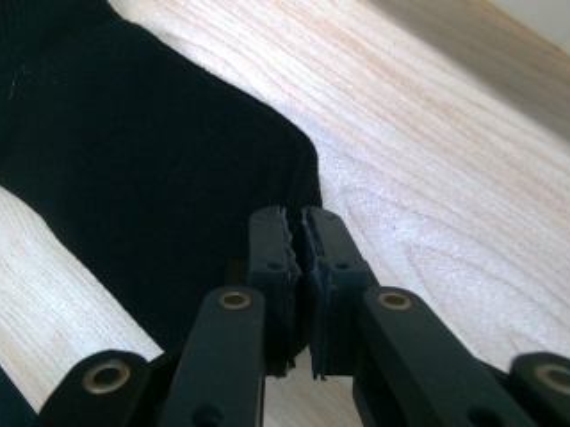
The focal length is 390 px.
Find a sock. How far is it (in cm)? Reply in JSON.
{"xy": [143, 155], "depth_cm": 13.9}
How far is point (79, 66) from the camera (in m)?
0.148
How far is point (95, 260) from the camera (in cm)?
13.6
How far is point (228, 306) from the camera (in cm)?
6.8
